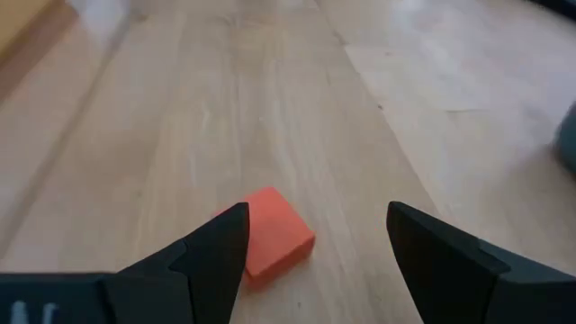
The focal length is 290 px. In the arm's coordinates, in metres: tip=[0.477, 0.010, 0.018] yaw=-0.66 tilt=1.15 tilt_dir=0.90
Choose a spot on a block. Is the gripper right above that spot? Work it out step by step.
Block: at (268, 235)
Going straight down, the gripper lands at: (314, 226)
Gap right in the picture ≈ -0.018 m
Gap up in the picture ≈ -0.005 m
Picture right, in the arm's axes = (cos(yaw), sin(yaw)) = (cos(-0.66), sin(-0.66)) = (0.790, -0.613)
Picture up, in the arm's axes = (-sin(yaw), cos(yaw)) = (0.613, 0.790)
Move = gap right · picture right + gap up · picture up = -0.018 · (0.790, -0.613) + (-0.005) · (0.613, 0.790) = (-0.017, 0.007) m
Goal = tip + move = (0.477, 0.010) + (-0.017, 0.007) = (0.460, 0.017) m
Distance to move = √((-0.017)² + 0.007²) = 0.018 m
Lined up (within 0.02 m)? 0.018 < 0.02, so yes
